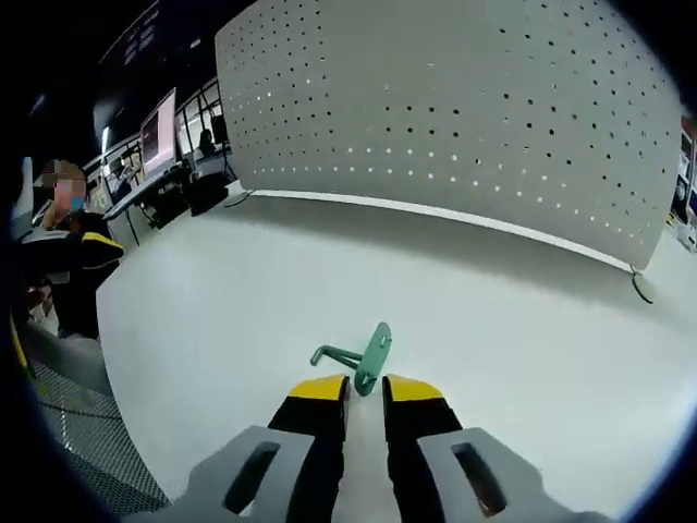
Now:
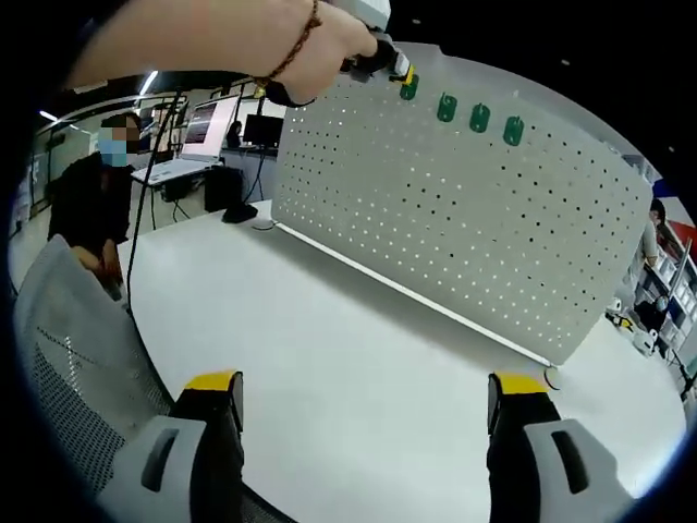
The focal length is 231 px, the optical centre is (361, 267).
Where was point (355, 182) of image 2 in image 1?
[315, 97]
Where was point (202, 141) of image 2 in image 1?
[157, 152]
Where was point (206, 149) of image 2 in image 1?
[163, 157]
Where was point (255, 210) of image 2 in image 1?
[227, 191]
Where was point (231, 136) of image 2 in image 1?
[205, 145]
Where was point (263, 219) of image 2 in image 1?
[234, 195]
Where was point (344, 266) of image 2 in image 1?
[339, 206]
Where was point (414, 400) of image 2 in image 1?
[502, 383]
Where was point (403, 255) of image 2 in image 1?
[411, 162]
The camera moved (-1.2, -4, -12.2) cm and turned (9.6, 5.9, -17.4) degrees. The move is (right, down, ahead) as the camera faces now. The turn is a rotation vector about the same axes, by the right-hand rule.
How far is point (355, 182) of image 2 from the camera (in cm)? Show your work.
Match in image 1: (315, 97)
Lens distortion: too large to triangulate
Depth ≈ 38.2 cm
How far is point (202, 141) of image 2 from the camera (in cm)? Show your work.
Match in image 1: (157, 152)
Lens distortion: too large to triangulate
Depth ≈ 57.4 cm
